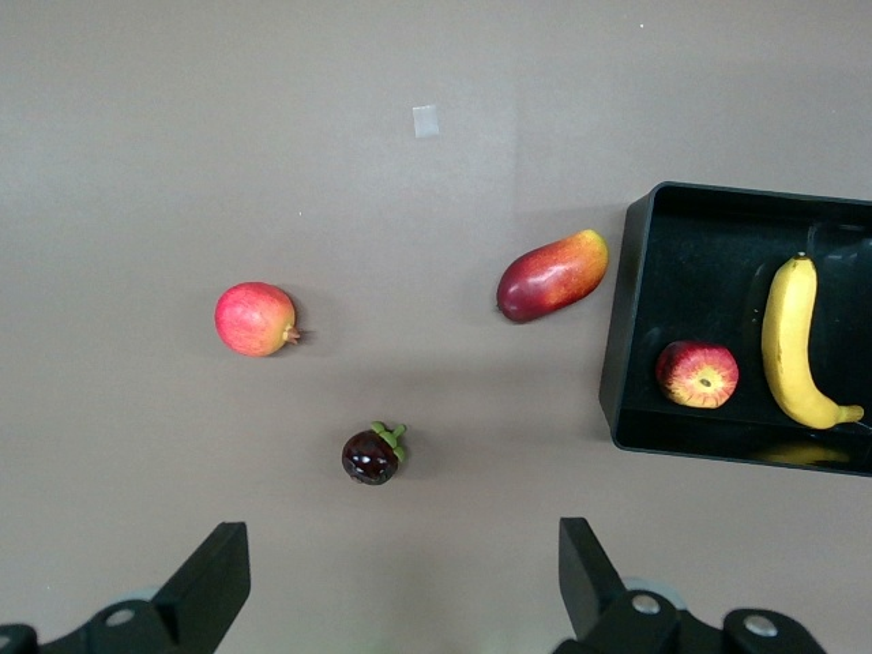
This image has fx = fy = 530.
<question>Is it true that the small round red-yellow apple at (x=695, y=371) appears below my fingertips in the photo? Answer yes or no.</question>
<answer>no</answer>
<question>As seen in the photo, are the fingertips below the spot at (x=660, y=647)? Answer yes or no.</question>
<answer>no</answer>
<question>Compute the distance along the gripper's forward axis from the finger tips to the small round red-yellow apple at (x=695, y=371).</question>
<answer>34.1 cm</answer>
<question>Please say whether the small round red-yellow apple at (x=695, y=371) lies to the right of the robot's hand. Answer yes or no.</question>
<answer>yes</answer>
